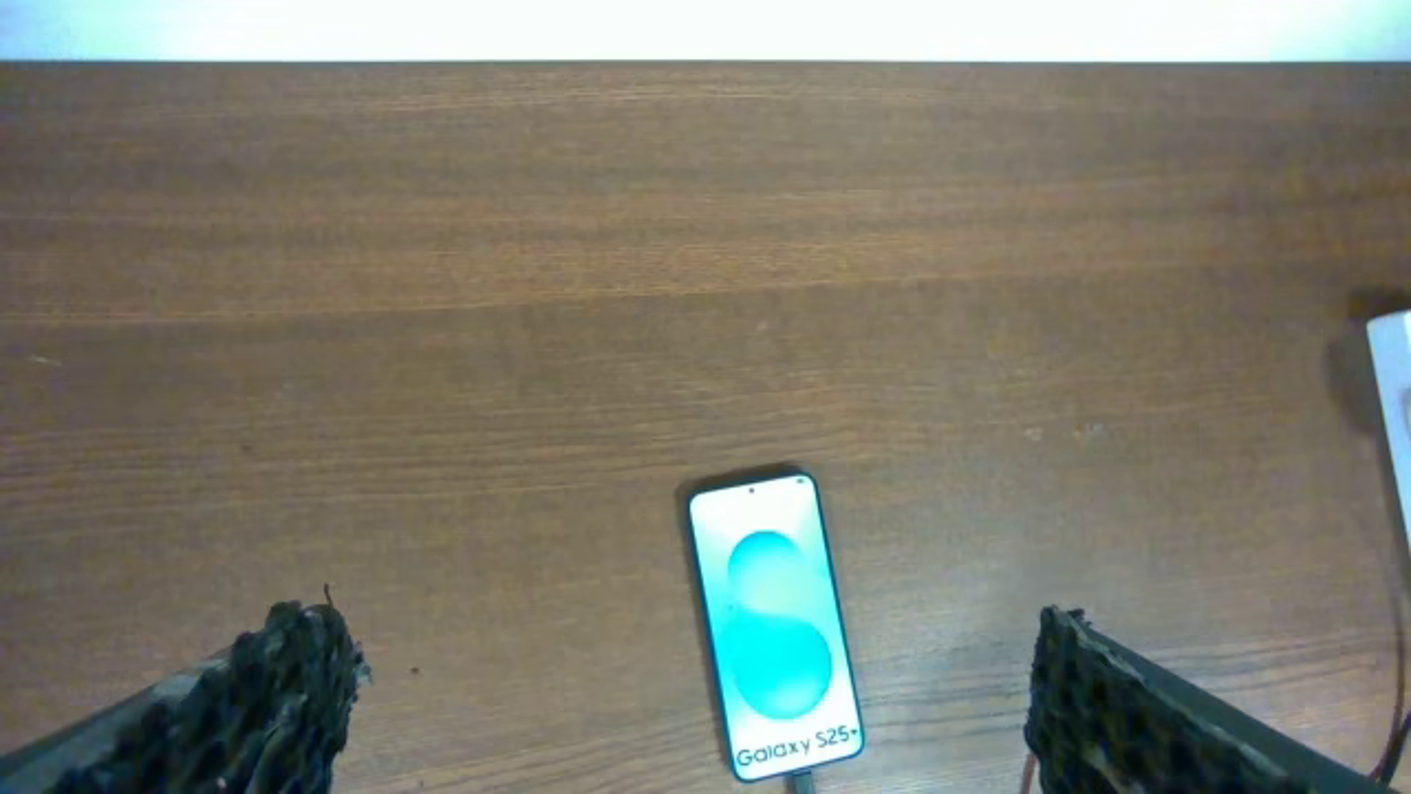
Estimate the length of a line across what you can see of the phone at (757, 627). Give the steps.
Real size ≈ 7.3 cm
Opposite edges: (710, 636), (838, 612)
Apparent size = √((838 - 710)² + (636 - 612)²) = 130 px
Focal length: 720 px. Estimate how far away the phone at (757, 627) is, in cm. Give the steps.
Depth = focal length × real size / apparent size = 720 × 7.3 / 130 = 40.4 cm
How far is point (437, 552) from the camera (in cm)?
38.1
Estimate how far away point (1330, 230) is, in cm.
50.3
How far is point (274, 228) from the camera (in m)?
0.391
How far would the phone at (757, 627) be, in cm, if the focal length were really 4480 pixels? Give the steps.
Depth = focal length × real size / apparent size = 4480 × 7.3 / 130 = 251.6 cm
